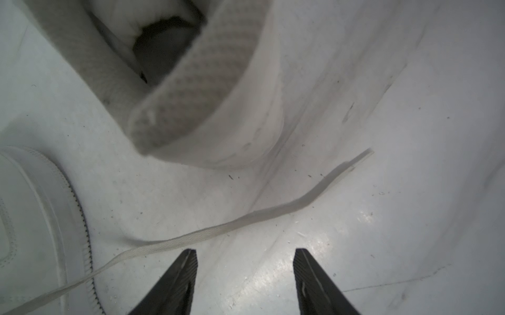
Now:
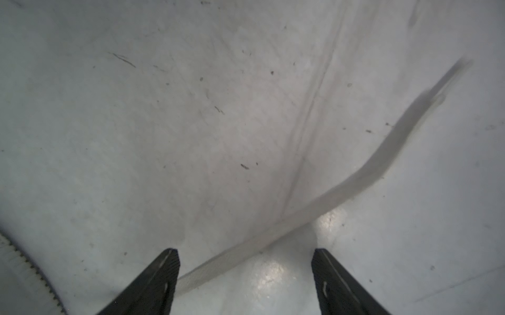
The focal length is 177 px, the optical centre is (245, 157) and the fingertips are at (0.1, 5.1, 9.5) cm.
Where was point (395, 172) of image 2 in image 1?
[320, 205]
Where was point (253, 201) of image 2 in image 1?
[231, 201]
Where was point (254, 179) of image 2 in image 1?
[235, 187]
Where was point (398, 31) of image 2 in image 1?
[336, 123]
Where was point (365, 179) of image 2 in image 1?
[300, 205]
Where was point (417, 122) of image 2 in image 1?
[338, 178]
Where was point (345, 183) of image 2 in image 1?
[289, 204]
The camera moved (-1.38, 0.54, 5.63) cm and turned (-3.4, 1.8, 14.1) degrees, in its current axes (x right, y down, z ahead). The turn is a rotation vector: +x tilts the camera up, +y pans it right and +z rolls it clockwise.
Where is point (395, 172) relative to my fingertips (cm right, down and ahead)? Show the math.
Match in image 1: (320, 205)
Lens distortion: small
Without the rotation = (320, 205) rotated by (3.4, -1.8, -14.1) degrees = (321, 175)
Disparity in x = 321 − 395 = -74 px
Pixels from centre = 321 − 245 = 76 px
Depth = (focal length × move right − pixels from centre × move ahead) / disparity = (177 × (-1.38) − 76 × 5.63) / (-74) = (-244.26 − 427.88) / (-74) = -672.14 / (-74) = 9.1 cm
Right of the camera = (x − centre x) × depth / focal length = (395 − 245) × 9.1 / 177 = 7.7 cm
Down from the camera = (y − centre y) × depth / focal length = (172 − 157) × 9.1 / 177 = 0.8 cm
From the fingertips = (right, down, depth) − fingertips = (7.7, 0.8, 9.1) − (0.1, 5.1, 9.5) = (7.6, -4.3, -0.4) cm
Between the fingers? no
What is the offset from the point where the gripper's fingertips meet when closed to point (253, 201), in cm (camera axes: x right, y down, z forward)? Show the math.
Match in image 1: (231, 201)
Lens distortion: small
Without the rotation = (231, 201) rotated by (3.4, -1.8, -14.1) degrees = (235, 193)
Disparity in x = 235 − 253 = -18 px
Pixels from centre = 235 − 245 = -10 px
Depth = (focal length × move right − pixels from centre × move ahead) / disparity = (177 × (-1.38) − (-10) × 5.63) / (-18) = (-244.26 − (-56.3)) / (-18) = -187.96 / (-18) = 10.4 cm
Right of the camera ≈ 0.5 cm
Down from the camera ≈ 2.4 cm
From the fingertips = (right, down, depth) − fingertips = (0.5, 2.4, 10.4) − (0.1, 5.1, 9.5) = (0.4, -2.7, 0.9) cm
Between the fingers? no
